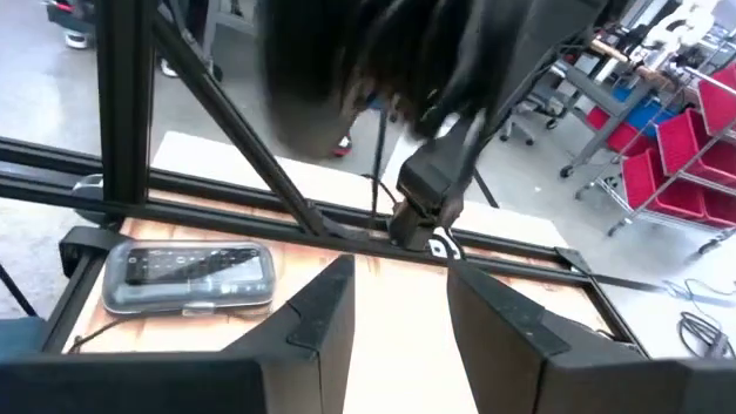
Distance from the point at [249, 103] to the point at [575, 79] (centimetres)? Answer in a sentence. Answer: The distance separating the point at [575, 79] and the point at [249, 103] is roughly 282.3 centimetres.
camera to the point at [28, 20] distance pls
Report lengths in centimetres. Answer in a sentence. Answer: The distance between the lens and the point at [28, 20] is 190.1 centimetres.
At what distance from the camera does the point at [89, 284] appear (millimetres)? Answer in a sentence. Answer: The distance from the camera to the point at [89, 284] is 356 millimetres.
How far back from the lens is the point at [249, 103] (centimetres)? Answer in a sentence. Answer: The distance from the camera to the point at [249, 103] is 212.4 centimetres.
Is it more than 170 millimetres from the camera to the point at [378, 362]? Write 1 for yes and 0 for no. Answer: 1
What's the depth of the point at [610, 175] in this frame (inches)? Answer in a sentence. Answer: The z-distance from the camera to the point at [610, 175] is 124.3 inches.
